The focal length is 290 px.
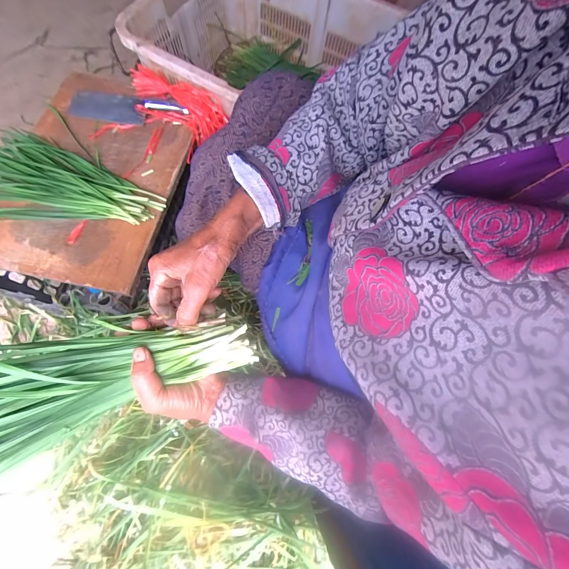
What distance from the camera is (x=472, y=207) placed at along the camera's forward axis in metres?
0.153

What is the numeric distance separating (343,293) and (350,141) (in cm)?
19.9

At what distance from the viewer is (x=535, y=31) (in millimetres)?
143

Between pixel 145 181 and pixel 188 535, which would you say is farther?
pixel 145 181

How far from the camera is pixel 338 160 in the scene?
14.15 inches

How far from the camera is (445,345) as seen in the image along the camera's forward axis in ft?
0.582

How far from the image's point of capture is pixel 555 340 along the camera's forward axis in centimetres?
13.1

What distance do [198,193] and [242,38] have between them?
0.901 m

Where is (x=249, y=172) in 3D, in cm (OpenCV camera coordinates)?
(-3.9, -12.5, 32.3)

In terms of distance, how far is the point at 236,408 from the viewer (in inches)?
12.77

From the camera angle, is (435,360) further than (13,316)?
No

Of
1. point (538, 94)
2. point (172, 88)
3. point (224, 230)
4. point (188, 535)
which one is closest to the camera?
point (538, 94)

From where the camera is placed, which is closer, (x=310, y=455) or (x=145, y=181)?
(x=310, y=455)

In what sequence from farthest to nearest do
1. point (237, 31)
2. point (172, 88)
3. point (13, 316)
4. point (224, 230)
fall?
point (237, 31) → point (13, 316) → point (172, 88) → point (224, 230)

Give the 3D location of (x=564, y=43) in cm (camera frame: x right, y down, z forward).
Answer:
(14.8, -12.7, 15.3)

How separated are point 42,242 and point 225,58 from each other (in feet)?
2.846

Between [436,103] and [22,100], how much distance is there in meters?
1.504

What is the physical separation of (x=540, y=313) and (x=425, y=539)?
0.569 feet

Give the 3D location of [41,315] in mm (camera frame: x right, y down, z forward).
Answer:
(-685, 88, 814)

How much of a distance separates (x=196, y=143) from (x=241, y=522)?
784 mm

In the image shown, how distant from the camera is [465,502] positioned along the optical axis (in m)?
0.151

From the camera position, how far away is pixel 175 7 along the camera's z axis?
0.816 metres

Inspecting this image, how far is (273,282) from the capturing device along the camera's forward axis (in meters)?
0.395
